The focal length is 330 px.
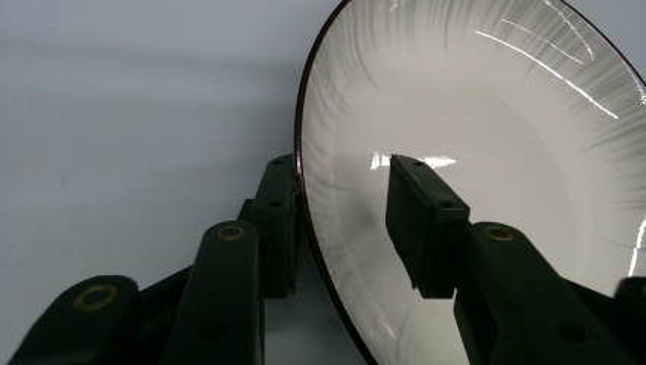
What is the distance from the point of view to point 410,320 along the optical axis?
0.11 metres

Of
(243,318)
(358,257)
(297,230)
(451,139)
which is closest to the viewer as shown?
(243,318)

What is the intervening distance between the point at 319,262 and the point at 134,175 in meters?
0.07

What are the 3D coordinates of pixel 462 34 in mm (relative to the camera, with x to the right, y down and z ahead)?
(63, -67, 148)

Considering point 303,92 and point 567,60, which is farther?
point 567,60

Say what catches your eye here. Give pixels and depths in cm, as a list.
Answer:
- plate (494, 114): 15.1 cm

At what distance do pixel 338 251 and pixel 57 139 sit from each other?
3.56 inches

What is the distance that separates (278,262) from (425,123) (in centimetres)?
9.1

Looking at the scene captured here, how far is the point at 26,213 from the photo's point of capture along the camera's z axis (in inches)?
3.47

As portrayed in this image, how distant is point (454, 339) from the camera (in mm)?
112

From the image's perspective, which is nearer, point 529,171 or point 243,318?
point 243,318

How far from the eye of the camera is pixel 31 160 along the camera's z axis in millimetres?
92

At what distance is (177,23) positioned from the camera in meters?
0.12

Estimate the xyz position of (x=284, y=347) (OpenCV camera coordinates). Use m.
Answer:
(-0.012, 0.050, 0.099)

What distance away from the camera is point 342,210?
10.8 cm

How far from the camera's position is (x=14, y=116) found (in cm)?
9.4

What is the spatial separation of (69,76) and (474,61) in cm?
15.9

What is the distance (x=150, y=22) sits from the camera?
0.384 feet
